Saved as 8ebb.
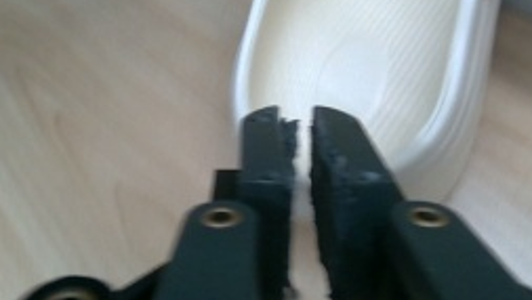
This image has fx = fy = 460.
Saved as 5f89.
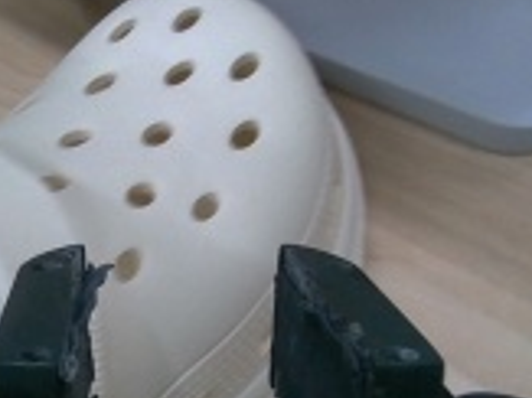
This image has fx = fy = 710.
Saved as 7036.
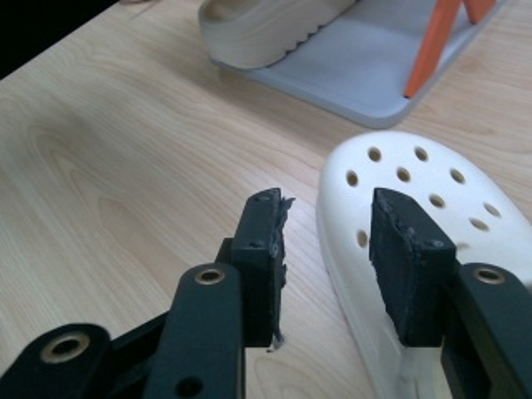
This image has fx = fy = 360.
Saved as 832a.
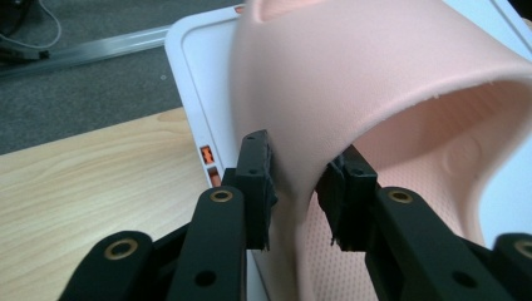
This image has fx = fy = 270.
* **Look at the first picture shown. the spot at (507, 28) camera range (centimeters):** 20.0
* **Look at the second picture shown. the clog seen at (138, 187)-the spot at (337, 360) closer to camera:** spot at (337, 360)
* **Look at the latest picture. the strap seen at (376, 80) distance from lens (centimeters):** 8.1
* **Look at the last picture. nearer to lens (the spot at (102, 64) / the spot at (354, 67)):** spot at (354, 67)
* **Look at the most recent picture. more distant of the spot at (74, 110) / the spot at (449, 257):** spot at (74, 110)
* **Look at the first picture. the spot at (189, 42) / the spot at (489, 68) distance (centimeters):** 14.2
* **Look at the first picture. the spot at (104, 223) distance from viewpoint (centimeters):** 19.9
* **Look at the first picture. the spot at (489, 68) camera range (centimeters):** 18.9
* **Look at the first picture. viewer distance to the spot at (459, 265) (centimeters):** 6.2
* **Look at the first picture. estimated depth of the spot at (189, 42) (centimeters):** 23.5
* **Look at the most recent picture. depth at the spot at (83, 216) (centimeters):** 28.5
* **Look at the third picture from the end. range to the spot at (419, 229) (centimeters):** 23.5
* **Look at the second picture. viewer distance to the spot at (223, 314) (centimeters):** 16.6
